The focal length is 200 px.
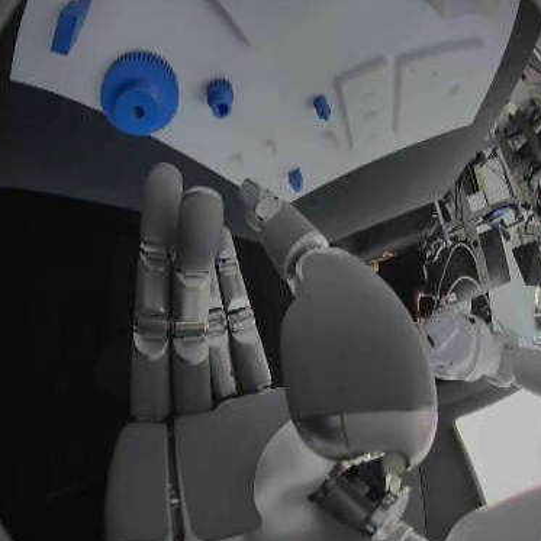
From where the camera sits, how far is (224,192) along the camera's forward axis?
0.930 ft

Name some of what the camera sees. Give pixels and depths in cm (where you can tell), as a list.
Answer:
- board (295, 34)
- gear (139, 90): 9.2 cm

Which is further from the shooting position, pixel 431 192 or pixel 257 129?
pixel 431 192

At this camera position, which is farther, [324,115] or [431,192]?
[431,192]

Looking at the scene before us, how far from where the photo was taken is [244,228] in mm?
420

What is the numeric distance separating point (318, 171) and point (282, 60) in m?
0.174

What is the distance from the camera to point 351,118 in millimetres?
181

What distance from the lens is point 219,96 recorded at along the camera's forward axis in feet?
0.404

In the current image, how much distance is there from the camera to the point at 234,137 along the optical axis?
18.8cm

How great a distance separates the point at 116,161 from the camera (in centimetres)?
16.2

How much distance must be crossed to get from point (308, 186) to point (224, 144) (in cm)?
17.0

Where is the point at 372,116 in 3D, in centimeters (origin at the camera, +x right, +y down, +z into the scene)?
(11.5, -14.2, 18.1)

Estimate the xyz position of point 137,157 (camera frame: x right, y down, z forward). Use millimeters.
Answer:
(-144, -99, 171)

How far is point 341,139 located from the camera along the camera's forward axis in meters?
0.224

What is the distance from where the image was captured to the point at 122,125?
0.108 metres

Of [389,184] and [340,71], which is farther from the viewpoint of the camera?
[389,184]

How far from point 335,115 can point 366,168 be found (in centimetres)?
15.8

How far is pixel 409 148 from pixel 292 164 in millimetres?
213
